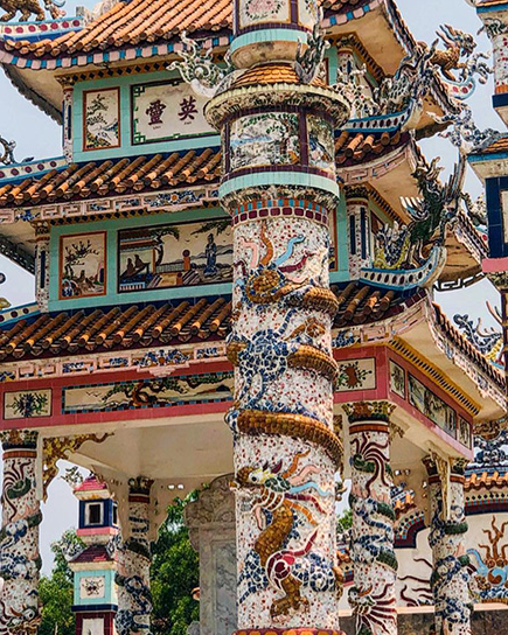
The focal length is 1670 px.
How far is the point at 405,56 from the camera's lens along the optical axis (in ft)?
69.3

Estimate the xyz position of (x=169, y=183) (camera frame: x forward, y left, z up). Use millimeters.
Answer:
(19943, 1005, 1599)

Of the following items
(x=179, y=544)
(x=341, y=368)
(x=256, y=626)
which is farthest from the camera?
(x=179, y=544)

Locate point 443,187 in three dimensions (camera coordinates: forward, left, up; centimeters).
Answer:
(1908, -216, 149)

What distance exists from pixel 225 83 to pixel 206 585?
26.2ft

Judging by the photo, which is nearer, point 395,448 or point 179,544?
point 395,448

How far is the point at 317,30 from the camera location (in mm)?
16864

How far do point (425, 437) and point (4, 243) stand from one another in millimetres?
6092

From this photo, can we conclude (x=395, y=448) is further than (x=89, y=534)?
No

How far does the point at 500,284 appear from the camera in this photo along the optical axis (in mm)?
15324

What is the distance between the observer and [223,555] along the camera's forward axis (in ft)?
72.5

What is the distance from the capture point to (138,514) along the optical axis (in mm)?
22771

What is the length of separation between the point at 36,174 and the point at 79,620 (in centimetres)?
992

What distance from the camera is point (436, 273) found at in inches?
726

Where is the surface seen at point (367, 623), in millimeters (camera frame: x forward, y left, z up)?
(18044, -1205, -3263)

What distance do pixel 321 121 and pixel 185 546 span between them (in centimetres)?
2374

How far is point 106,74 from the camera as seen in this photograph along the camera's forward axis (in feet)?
71.1

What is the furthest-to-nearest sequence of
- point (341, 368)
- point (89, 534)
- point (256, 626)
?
point (89, 534) > point (341, 368) > point (256, 626)

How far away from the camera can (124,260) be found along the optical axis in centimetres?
2062

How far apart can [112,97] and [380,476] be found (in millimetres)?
6408

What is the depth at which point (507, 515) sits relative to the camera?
93.4 ft

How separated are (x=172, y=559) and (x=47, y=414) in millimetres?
18950

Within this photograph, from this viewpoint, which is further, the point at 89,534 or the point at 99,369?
the point at 89,534
